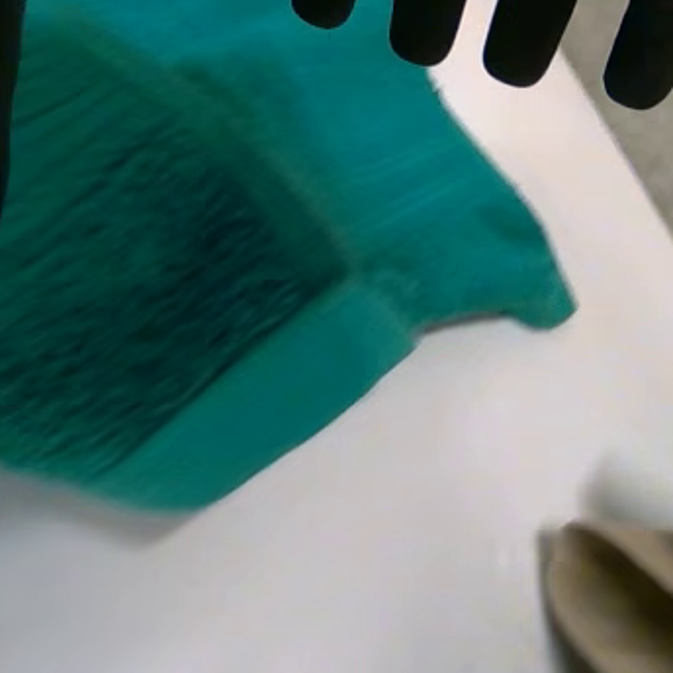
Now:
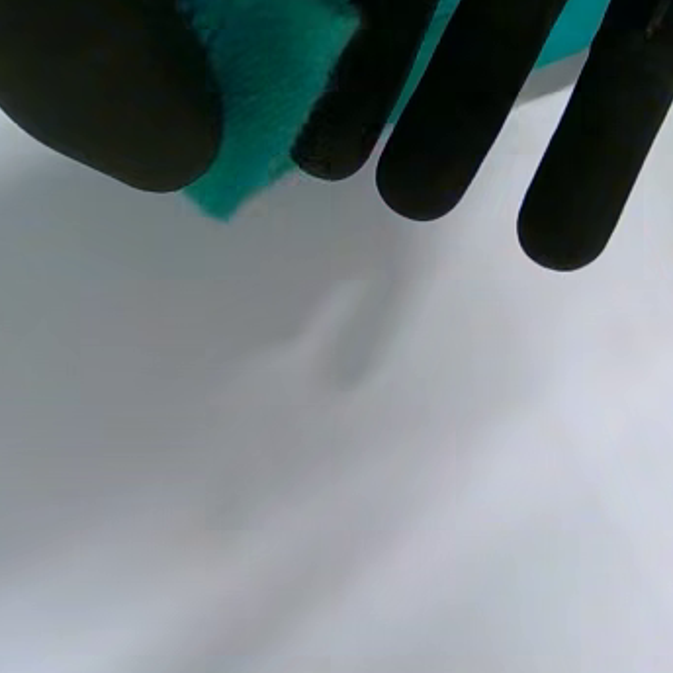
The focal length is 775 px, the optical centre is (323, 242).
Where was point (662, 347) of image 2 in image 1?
out of view
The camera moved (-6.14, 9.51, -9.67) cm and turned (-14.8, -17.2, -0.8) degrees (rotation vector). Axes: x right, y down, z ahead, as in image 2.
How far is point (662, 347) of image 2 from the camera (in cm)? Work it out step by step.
Match in image 1: out of view, so can't triangulate
Depth by eye ≈ 25.9 cm
